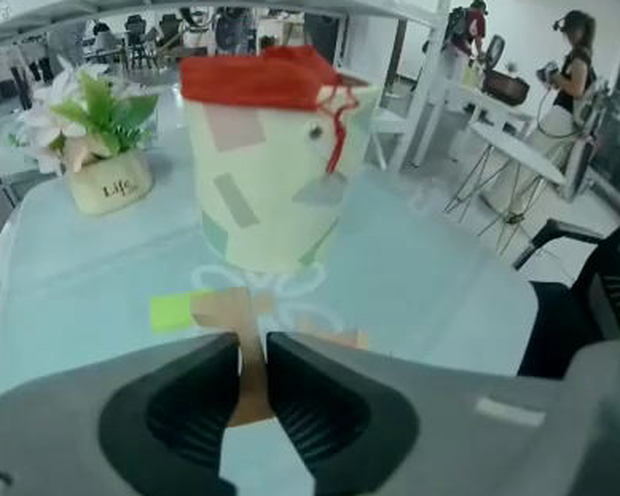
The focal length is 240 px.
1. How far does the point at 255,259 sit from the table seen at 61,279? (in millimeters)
I get 228 millimeters.
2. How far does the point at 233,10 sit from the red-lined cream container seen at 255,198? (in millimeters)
I get 1271 millimeters.
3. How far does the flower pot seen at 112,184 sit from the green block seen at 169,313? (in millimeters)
I get 203 millimeters.
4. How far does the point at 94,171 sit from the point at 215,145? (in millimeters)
I get 207 millimeters.
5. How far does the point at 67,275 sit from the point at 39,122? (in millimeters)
I get 176 millimeters.
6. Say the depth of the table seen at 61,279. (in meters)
Its depth is about 0.179 meters.
